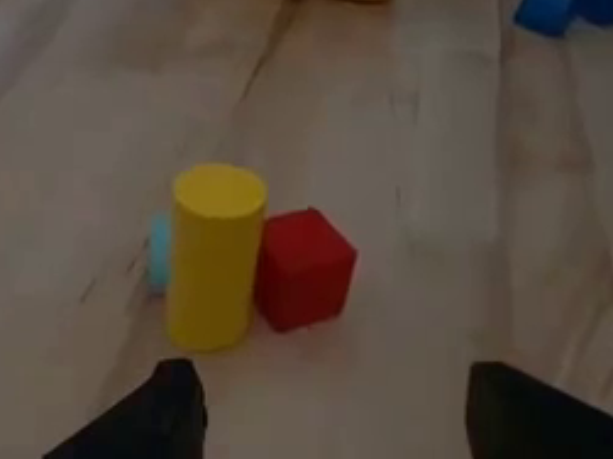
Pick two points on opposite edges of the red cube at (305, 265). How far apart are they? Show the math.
Physical size ≈ 4.1 cm
Edge pixels: (305, 211), (305, 325)
Size in the image = 325 - 211 = 114 px
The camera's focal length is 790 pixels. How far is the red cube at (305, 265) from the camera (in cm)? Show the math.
Depth = focal length × physical size / size in the image = 790 × 4.1 / 114 = 28.4 cm
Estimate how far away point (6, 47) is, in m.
0.419
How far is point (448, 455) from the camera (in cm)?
25.2
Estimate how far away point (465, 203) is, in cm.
36.0
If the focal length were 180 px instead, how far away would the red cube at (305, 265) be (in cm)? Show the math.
Depth = focal length × physical size / size in the image = 180 × 4.1 / 114 = 6.5 cm
